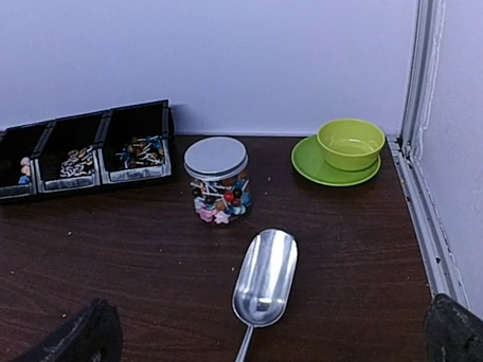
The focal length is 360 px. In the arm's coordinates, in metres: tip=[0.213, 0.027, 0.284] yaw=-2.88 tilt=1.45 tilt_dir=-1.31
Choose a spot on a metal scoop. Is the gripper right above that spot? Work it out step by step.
Metal scoop: at (267, 270)
Where the gripper would land: below the image
Error right in the image ≈ -0.008 m
Error up in the image ≈ 0.191 m
Image right, in the arm's axes = (cos(yaw), sin(yaw)) = (cos(-2.88), sin(-2.88)) = (-0.966, -0.259)
Image up, in the arm's axes = (-sin(yaw), cos(yaw)) = (0.259, -0.966)
Move = error right * image right + error up * image up = -0.008 * (-0.966, -0.259) + 0.191 * (0.259, -0.966) = (0.057, -0.182) m
New position = tip + move = (0.213, 0.027) + (0.057, -0.182) = (0.270, -0.155) m
Distance to move = sqrt(0.057^2 + (-0.182)^2) = 0.191 m
Lined up (within 0.02 m)? 0.191 >= 0.02, so no
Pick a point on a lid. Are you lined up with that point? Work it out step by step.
Lid: at (215, 157)
Where the gripper would land: below the image
Error right in the image ≈ -0.075 m
Error up in the image ≈ 0.340 m
Image right, in the arm's axes = (cos(yaw), sin(yaw)) = (cos(-2.88), sin(-2.88)) = (-0.966, -0.259)
Image up, in the arm's axes = (-sin(yaw), cos(yaw)) = (0.259, -0.966)
Move = error right * image right + error up * image up = -0.075 * (-0.966, -0.259) + 0.340 * (0.259, -0.966) = (0.161, -0.309) m
New position = tip + move = (0.213, 0.027) + (0.161, -0.309) = (0.374, -0.282) m
Distance to move = sqrt(0.161^2 + (-0.309)^2) = 0.348 m
Lined up (within 0.02 m)? 0.348 >= 0.02, so no
